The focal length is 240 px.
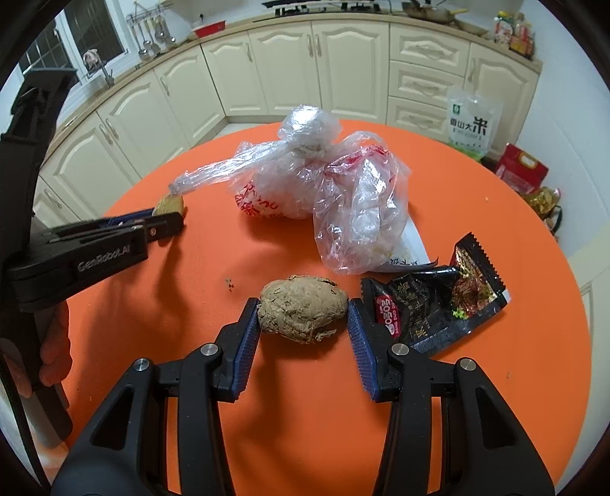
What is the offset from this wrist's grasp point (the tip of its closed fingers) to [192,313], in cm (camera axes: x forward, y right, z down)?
(0.7, -7.2, 0.6)

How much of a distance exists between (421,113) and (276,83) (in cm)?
89.8

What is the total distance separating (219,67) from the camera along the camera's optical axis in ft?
3.919

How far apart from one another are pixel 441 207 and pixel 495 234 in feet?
0.163

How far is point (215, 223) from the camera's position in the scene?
0.564 ft

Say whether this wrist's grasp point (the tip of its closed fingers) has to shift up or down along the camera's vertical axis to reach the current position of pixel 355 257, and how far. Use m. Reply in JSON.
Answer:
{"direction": "up", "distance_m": 0.032}

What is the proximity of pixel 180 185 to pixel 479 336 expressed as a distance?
189 millimetres

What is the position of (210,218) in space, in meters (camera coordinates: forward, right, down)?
(0.175, -0.072, -0.023)

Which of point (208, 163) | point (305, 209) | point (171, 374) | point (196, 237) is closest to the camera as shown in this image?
point (171, 374)

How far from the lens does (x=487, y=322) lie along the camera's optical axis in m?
0.106

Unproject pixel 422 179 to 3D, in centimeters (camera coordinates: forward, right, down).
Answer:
(16.8, 9.7, -5.5)

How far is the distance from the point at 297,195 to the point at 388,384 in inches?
3.93

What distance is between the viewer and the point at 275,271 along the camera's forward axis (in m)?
0.144

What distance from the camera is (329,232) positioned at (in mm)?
113

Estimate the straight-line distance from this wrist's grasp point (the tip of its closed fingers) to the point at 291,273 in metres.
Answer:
0.026

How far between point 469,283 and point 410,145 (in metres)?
0.145

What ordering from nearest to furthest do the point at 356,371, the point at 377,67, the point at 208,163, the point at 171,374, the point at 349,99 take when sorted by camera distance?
the point at 171,374 < the point at 356,371 < the point at 208,163 < the point at 377,67 < the point at 349,99

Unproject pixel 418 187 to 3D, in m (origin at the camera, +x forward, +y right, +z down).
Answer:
(0.164, 0.091, -0.047)

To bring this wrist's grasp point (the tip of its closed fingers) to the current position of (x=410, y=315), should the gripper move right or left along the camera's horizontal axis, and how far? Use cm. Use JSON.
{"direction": "right", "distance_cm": 5.4}

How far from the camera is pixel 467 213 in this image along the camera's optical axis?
14.7 centimetres

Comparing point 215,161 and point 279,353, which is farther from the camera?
point 215,161

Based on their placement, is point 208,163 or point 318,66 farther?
point 318,66

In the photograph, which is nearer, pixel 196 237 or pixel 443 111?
pixel 196 237

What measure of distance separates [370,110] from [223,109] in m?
1.107

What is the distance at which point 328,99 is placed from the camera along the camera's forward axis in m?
1.222

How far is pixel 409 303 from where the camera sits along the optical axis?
0.111 m

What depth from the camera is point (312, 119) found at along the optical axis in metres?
0.111
